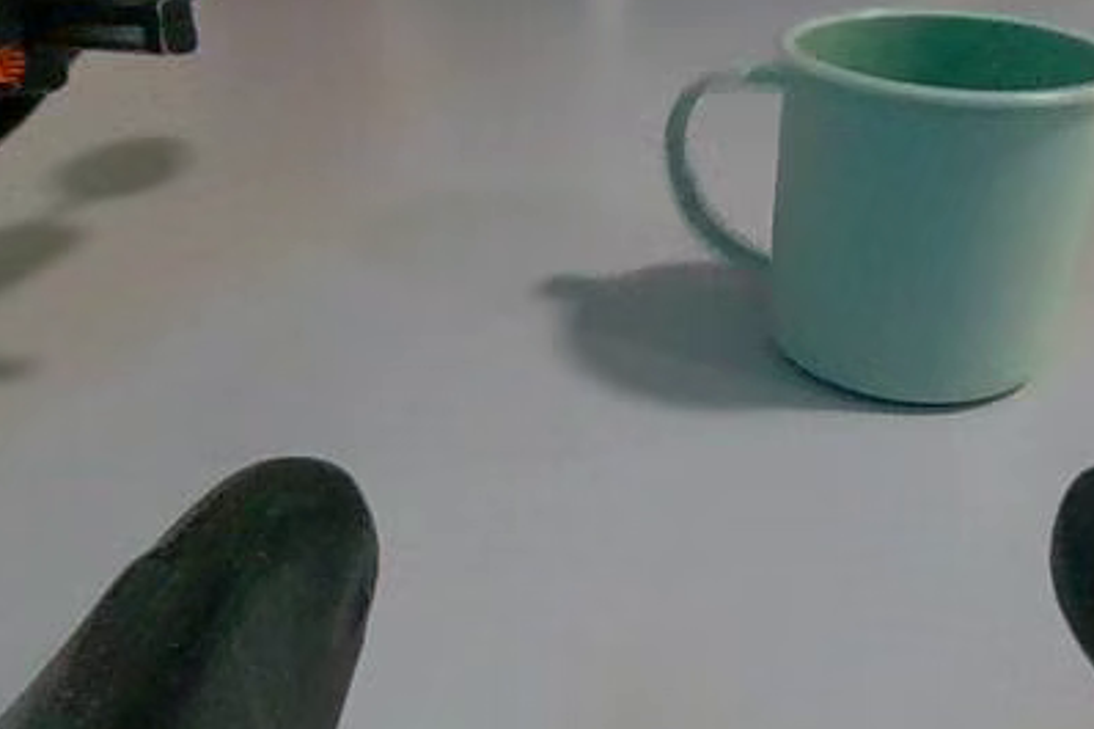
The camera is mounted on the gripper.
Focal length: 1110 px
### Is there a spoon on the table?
No, there is no spoon in view.

### To grasp the mug near (938, 196), what opening width is needed in centimetres? Leave out the unit.
7.7

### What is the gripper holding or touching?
The gripper isn't holding or touching anything.

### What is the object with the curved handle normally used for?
It is normally used for drinking things like coffee, tea or water.

